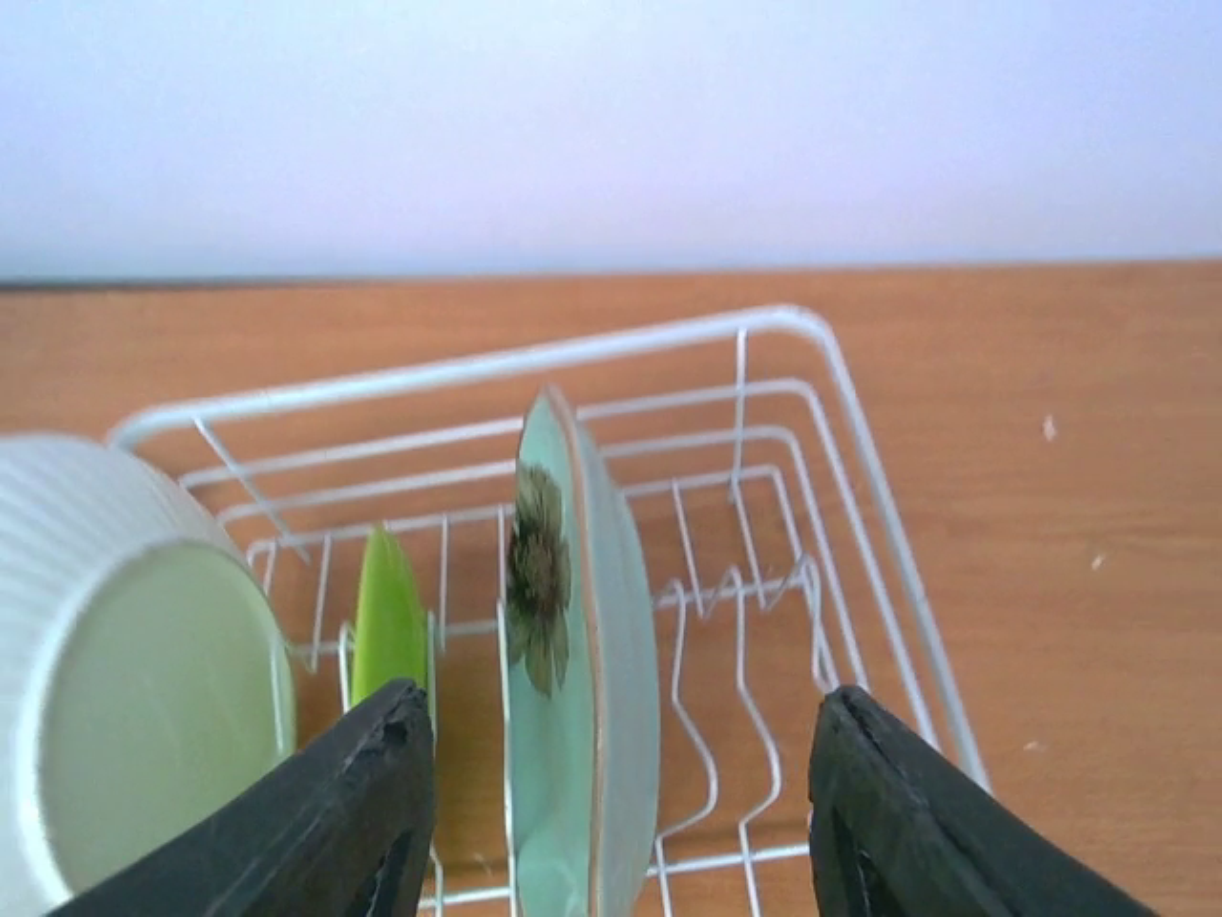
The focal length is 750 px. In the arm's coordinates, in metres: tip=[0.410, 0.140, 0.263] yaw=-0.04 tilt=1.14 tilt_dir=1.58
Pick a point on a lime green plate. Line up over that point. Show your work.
Lime green plate: at (388, 612)
Where the gripper would land: below the picture
Error right in the picture ≈ -0.086 m
Error up in the picture ≈ 0.072 m
Picture right, in the arm's axes = (cos(yaw), sin(yaw)) = (cos(-0.04), sin(-0.04)) = (0.999, -0.040)
Picture up, in the arm's axes = (-sin(yaw), cos(yaw)) = (0.040, 0.999)
Move = error right × picture right + error up × picture up = -0.086 × (0.999, -0.040) + 0.072 × (0.040, 0.999) = (-0.083, 0.075) m
Goal = tip + move = (0.410, 0.140) + (-0.083, 0.075) = (0.327, 0.215) m
Length of the move = √((-0.083)² + 0.075²) = 0.112 m
Already lined up (within 0.02 m)? 0.112 ≥ 0.02, so no
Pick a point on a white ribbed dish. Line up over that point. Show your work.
White ribbed dish: at (134, 650)
Where the gripper would land: below the picture
Error right in the picture ≈ -0.158 m
Error up in the picture ≈ 0.056 m
Picture right, in the arm's axes = (cos(yaw), sin(yaw)) = (cos(-0.04), sin(-0.04)) = (0.999, -0.040)
Picture up, in the arm's axes = (-sin(yaw), cos(yaw)) = (0.040, 0.999)
Move = error right × picture right + error up × picture up = -0.158 × (0.999, -0.040) + 0.056 × (0.040, 0.999) = (-0.156, 0.062) m
Goal = tip + move = (0.410, 0.140) + (-0.156, 0.062) = (0.254, 0.202) m
Length of the move = √((-0.156)² + 0.062²) = 0.168 m
Already lined up (within 0.02 m)? 0.168 ≥ 0.02, so no
